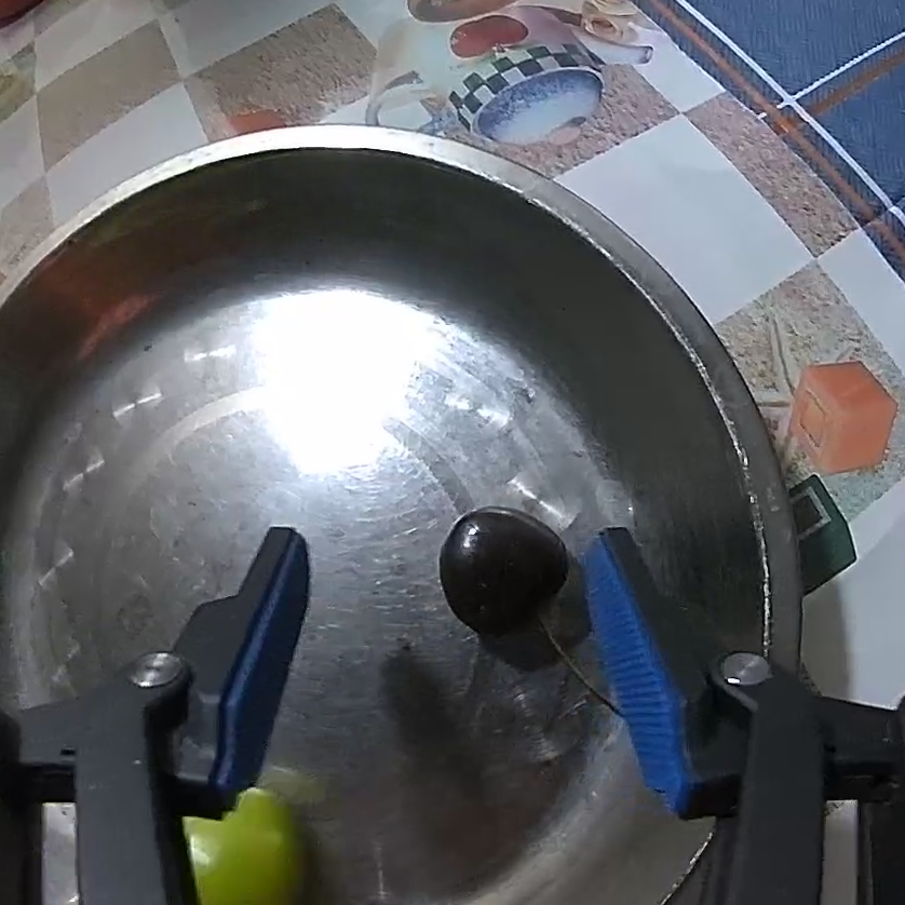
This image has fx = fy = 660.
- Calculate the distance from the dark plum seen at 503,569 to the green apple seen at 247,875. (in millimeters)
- 96 mm
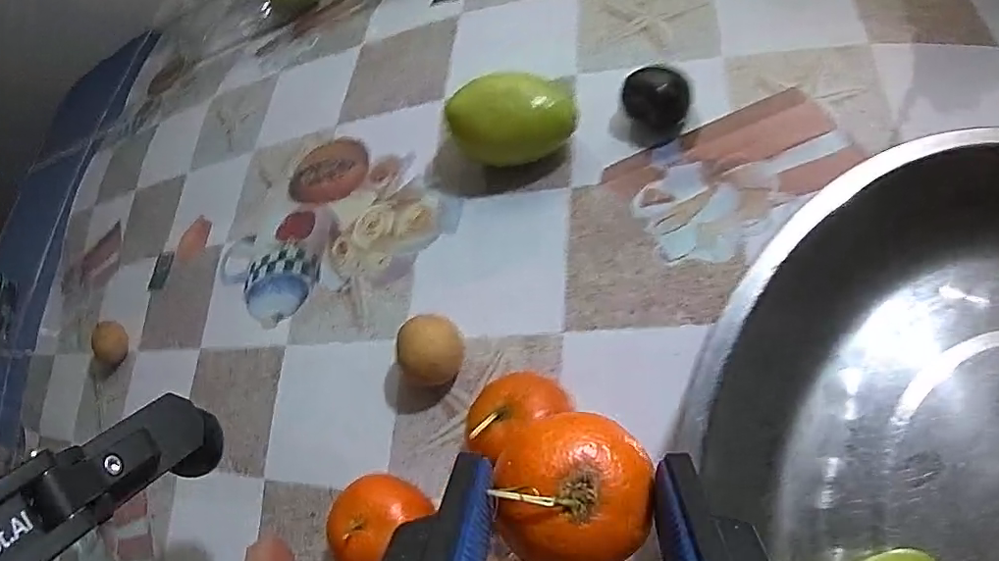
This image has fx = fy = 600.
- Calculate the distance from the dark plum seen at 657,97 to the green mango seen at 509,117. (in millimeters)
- 58 mm
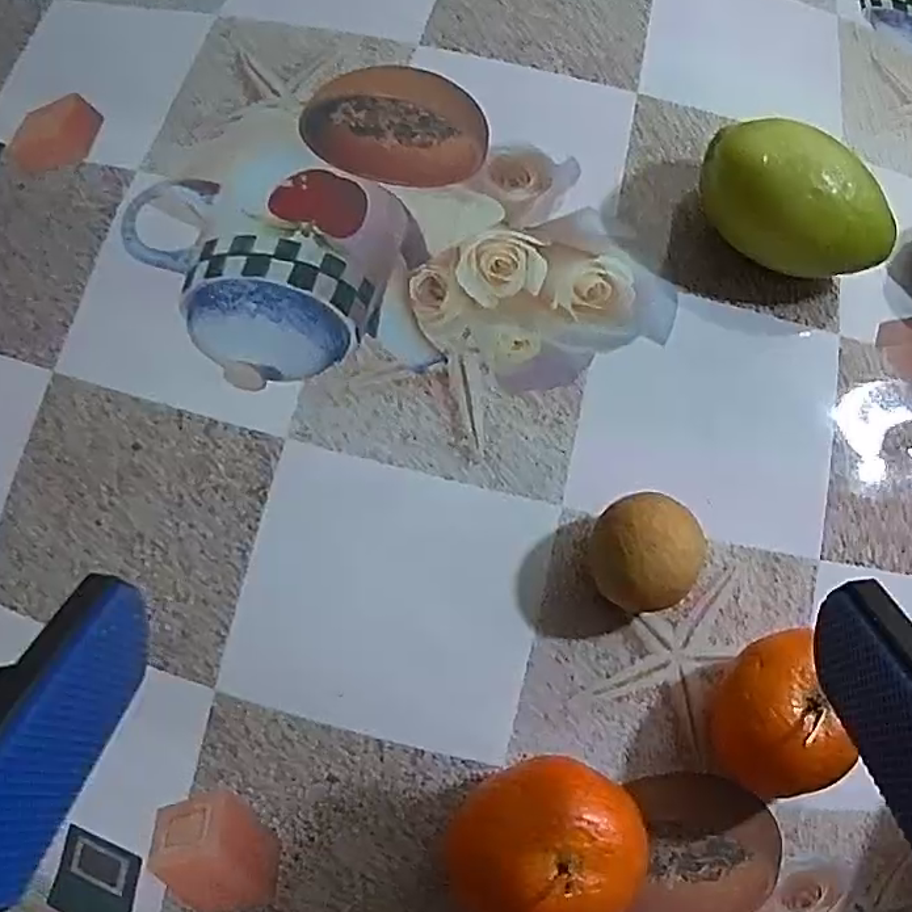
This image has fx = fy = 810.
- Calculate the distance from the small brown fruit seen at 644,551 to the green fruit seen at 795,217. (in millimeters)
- 89 mm
